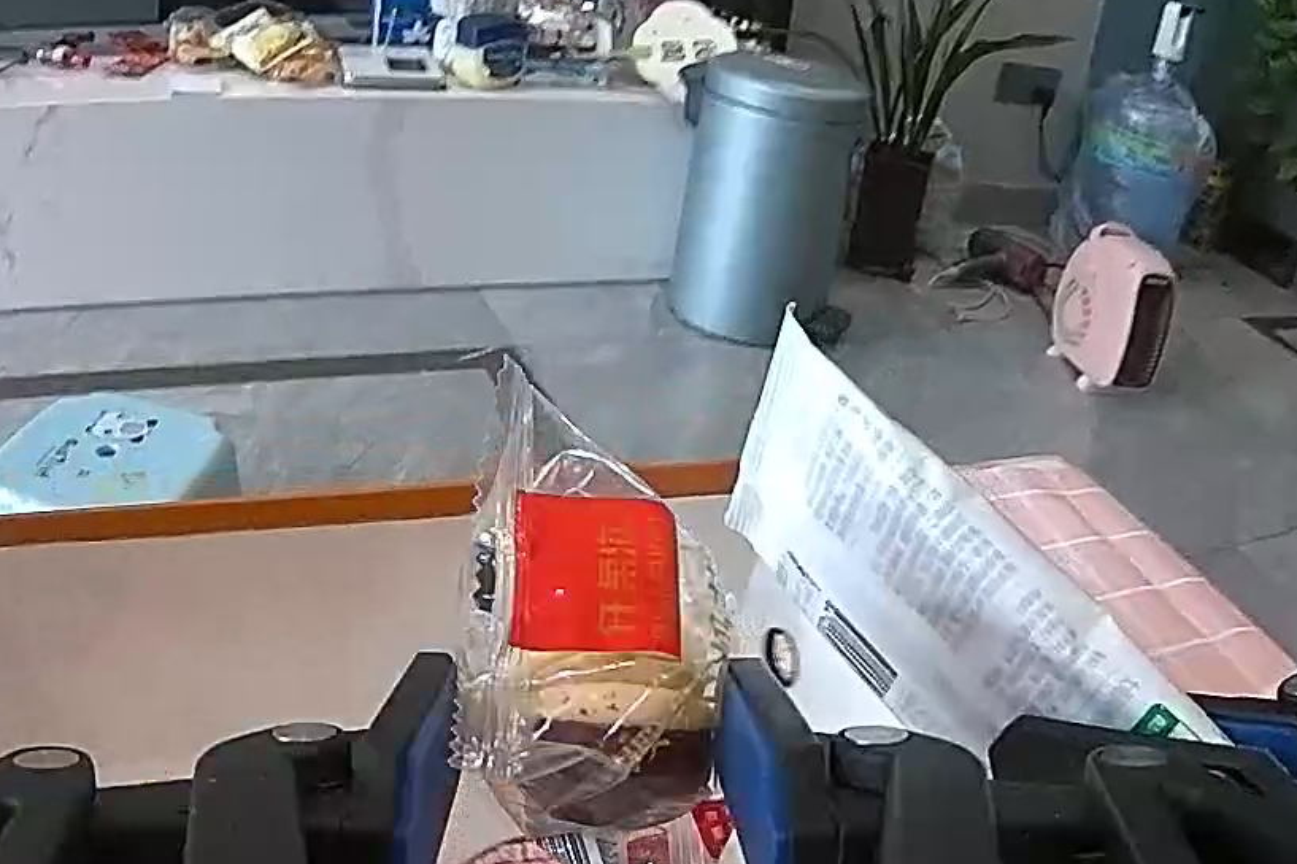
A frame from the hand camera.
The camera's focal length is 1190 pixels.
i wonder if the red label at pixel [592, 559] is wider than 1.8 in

No

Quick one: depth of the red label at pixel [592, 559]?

14.2 cm

